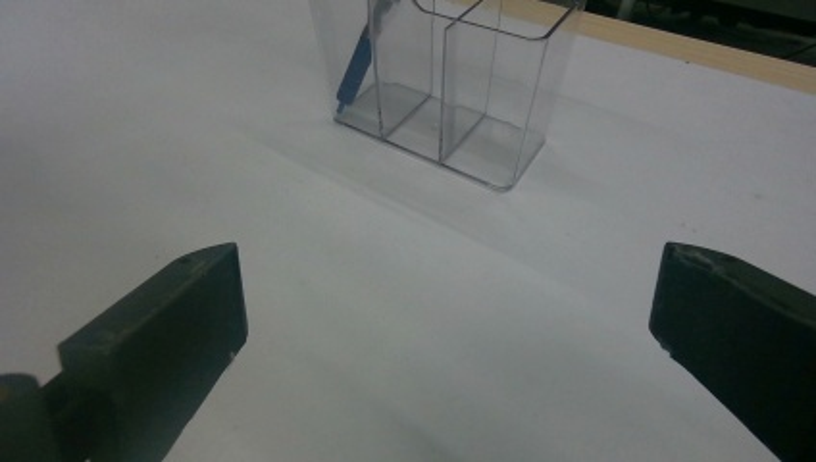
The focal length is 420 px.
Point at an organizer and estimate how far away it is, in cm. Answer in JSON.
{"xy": [445, 68], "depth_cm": 19.1}
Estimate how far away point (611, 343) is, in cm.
17.4
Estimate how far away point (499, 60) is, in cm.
17.6
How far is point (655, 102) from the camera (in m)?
0.278
